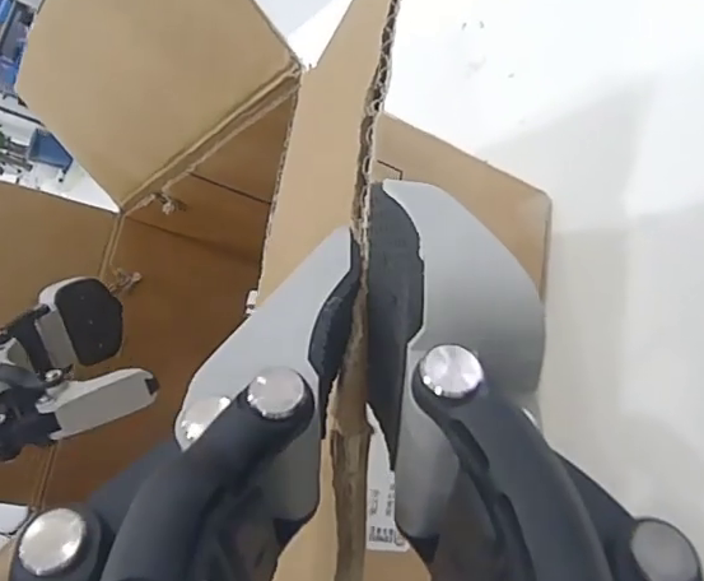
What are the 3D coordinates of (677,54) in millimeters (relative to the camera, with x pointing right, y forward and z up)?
(157, 277, 114)

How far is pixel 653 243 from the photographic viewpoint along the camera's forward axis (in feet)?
0.88

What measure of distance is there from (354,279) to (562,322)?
21.6 centimetres

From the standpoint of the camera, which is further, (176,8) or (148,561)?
(176,8)

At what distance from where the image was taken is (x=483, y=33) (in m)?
0.41

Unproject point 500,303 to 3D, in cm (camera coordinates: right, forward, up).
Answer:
(2.4, 10.1, -0.2)

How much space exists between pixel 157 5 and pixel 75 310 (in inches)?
7.76

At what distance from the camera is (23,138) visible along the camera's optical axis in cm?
552.0

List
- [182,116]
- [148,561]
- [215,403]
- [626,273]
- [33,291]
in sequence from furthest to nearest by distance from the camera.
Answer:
[33,291] → [182,116] → [626,273] → [215,403] → [148,561]

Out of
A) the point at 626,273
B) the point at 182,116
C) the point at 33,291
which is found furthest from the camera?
the point at 33,291

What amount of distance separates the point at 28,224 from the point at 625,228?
0.38 m

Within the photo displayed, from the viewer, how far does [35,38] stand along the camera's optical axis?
1.285 feet

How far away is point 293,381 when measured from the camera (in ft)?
0.29

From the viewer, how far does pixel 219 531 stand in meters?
0.08

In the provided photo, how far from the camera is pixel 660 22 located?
289 millimetres

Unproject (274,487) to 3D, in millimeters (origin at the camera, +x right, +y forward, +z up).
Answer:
(-11, 86, -26)

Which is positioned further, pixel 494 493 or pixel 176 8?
pixel 176 8

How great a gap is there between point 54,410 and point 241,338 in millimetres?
247

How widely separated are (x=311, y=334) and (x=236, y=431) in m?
0.02

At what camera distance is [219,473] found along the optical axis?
0.257 feet

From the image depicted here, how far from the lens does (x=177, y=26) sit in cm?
29.7

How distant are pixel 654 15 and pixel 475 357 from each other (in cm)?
28.7

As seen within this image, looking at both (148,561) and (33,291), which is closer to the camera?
(148,561)
